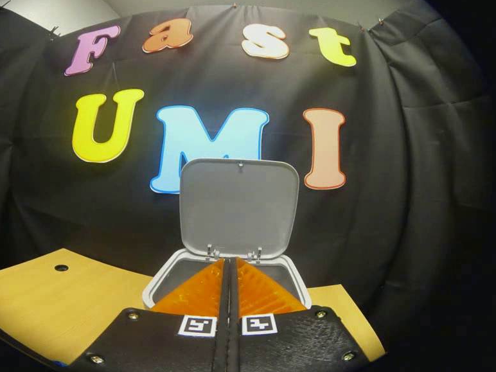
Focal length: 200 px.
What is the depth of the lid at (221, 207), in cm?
33.7
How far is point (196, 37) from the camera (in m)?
0.629
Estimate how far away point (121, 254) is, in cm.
58.5
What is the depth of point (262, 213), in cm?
33.0
